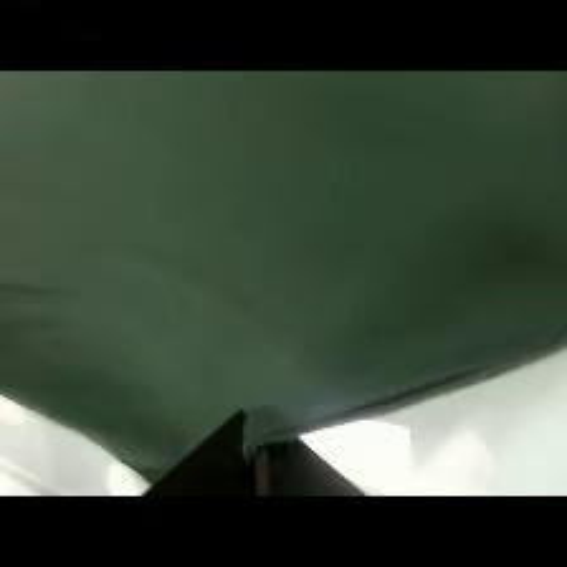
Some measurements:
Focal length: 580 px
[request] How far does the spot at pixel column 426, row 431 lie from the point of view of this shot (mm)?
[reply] Roughly 236 millimetres.
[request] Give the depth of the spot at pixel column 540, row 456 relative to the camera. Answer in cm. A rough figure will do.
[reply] Looks like 21 centimetres.
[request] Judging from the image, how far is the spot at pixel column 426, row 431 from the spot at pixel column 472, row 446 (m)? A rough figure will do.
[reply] 0.02 metres
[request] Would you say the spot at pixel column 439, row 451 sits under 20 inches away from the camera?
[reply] Yes.
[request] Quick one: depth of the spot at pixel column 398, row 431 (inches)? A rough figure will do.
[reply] Approximately 10 inches.
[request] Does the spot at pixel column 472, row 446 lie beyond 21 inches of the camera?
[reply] No.
